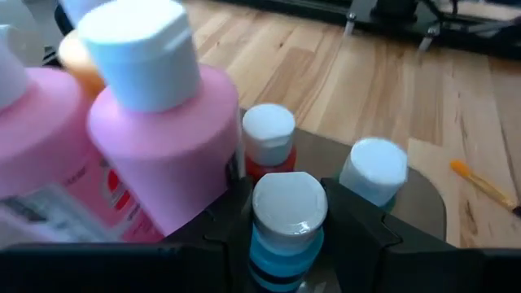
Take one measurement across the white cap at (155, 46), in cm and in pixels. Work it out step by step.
Physical size ≈ 2.6 cm
Endpoints: (101, 74), (190, 29)
Size in the image = sqrt((190 - 101)^2 + (74 - 29)^2) = 100 px
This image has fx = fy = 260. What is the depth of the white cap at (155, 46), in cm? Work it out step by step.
Depth = focal length * physical size / size in the image = 260 * 2.6 / 100 = 6.8 cm
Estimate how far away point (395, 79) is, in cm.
32.1
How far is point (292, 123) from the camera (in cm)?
13.3
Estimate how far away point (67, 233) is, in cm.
10.7
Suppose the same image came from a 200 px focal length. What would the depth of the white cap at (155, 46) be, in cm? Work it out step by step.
Depth = focal length * physical size / size in the image = 200 * 2.6 / 100 = 5.2 cm
